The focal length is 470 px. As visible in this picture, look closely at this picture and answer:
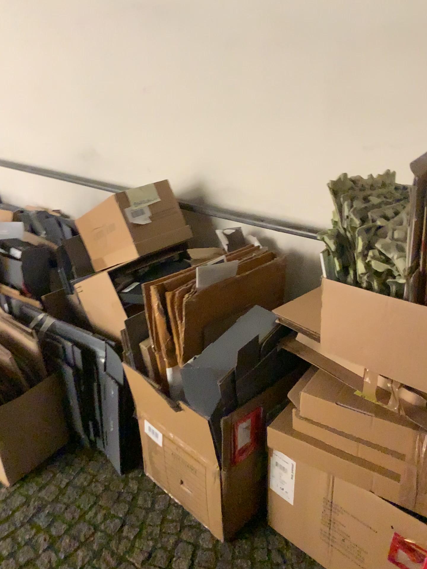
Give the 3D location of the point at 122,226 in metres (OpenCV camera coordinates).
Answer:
(-0.34, -0.21, 1.74)

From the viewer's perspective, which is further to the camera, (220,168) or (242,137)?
(220,168)

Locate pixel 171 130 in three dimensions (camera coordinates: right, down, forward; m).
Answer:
(-0.17, -0.63, 1.94)

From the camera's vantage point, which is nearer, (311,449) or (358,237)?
(358,237)

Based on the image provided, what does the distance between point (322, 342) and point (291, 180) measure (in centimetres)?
71

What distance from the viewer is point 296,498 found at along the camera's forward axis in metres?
1.39

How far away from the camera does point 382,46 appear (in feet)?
4.27

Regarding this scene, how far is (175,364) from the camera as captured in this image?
146 cm

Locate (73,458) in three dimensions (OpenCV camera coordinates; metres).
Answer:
(-0.55, 0.68, 1.85)

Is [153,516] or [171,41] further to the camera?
[171,41]

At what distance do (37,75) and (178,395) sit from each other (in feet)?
6.27

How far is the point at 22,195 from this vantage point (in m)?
2.93

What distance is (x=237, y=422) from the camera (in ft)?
4.41

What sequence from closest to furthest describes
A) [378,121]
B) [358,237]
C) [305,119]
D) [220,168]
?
[358,237]
[378,121]
[305,119]
[220,168]

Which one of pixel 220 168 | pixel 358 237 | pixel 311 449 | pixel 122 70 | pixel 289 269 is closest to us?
pixel 358 237

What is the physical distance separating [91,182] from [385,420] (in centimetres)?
192

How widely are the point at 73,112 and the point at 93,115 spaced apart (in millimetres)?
168

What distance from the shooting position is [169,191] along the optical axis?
195 centimetres

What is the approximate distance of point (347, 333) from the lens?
108cm

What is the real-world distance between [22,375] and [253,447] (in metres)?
0.87

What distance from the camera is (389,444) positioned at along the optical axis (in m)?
1.05

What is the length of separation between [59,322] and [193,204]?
73 centimetres

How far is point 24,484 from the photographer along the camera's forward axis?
1.74 m
